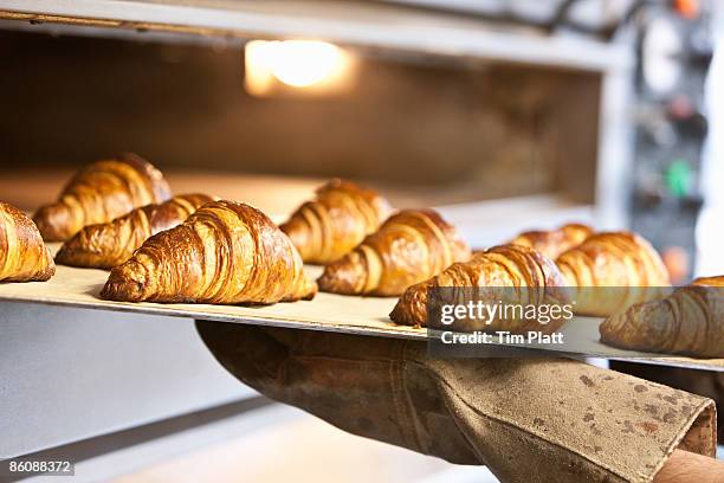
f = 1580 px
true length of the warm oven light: 0.13 m.
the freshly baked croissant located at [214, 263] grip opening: 0.06 m.
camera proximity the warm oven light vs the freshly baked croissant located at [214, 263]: The freshly baked croissant.
